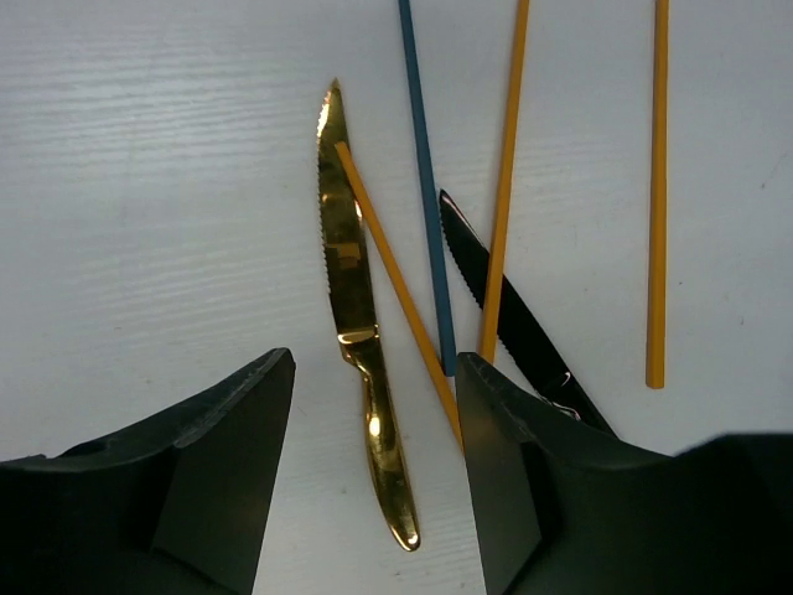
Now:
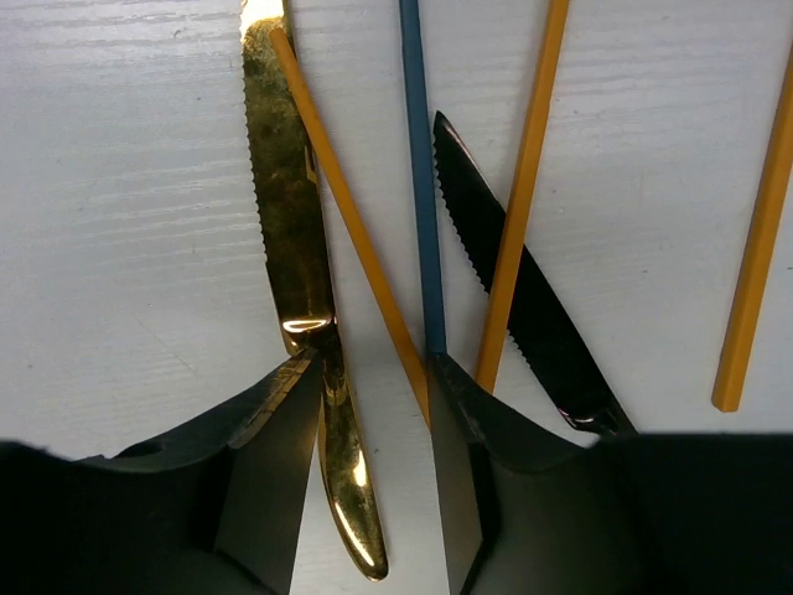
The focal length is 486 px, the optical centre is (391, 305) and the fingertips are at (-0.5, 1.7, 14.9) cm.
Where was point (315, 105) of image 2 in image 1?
[362, 188]
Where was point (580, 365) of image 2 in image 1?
[549, 358]
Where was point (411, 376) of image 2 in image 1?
[433, 373]
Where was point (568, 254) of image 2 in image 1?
[532, 279]
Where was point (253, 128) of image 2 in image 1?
[323, 203]
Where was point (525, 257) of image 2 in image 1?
[505, 282]
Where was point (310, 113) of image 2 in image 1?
[361, 193]
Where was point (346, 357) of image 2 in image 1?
[386, 360]
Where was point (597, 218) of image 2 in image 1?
[549, 254]
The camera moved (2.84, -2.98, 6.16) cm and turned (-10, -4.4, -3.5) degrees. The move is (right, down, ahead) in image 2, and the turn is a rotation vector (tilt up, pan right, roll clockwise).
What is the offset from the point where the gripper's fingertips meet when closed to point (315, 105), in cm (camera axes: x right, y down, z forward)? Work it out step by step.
Match in image 1: (362, 188)
Lens distortion: small
With the camera's turn undone = (362, 188) rotated by (10, 4.4, 3.5) degrees = (409, 93)
Disparity in x = 409 - 315 = 94 px
Pixels from centre = 409 - 391 = 18 px
Depth = (focal length * move right - pixels from centre * move ahead) / disparity = (486 * 2.84 - 18 * 6.16) / 94 = (1380.24 - 110.88) / 94 = 1269.36 / 94 = 13.5 cm
Right of the camera = (x - centre x) * depth / focal length = (315 - 391) * 13.5 / 486 = -2.1 cm
Down from the camera = (y - centre y) * depth / focal length = (105 - 305) * 13.5 / 486 = -5.6 cm
From the fingertips = (right, down, depth) - fingertips = (-2.1, -5.6, 13.5) - (-0.5, 1.7, 14.9) = (-1.6, -7.3, -1.4) cm
Between the fingers? no
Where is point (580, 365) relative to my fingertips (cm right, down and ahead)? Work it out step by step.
Match in image 1: (549, 358)
Lens distortion: small
With the camera's turn undone = (549, 358) rotated by (10, 4.4, 3.5) degrees = (589, 284)
Disparity in y = 284 - 365 = -81 px
Pixels from centre = 284 - 305 = -21 px
Depth = (focal length * move down - pixels from centre * move ahead) / disparity = (486 * (-2.98) - (-21) * 6.16) / (-81) = (-1448.28 - (-129.36)) / (-81) = -1318.92 / (-81) = 16.3 cm
Right of the camera = (x - centre x) * depth / focal length = (580 - 391) * 16.3 / 486 = 6.3 cm
Down from the camera = (y - centre y) * depth / focal length = (365 - 305) * 16.3 / 486 = 2.0 cm
From the fingertips = (right, down, depth) - fingertips = (6.3, 2.0, 16.3) - (-0.5, 1.7, 14.9) = (6.8, 0.3, 1.4) cm
Between the fingers? no
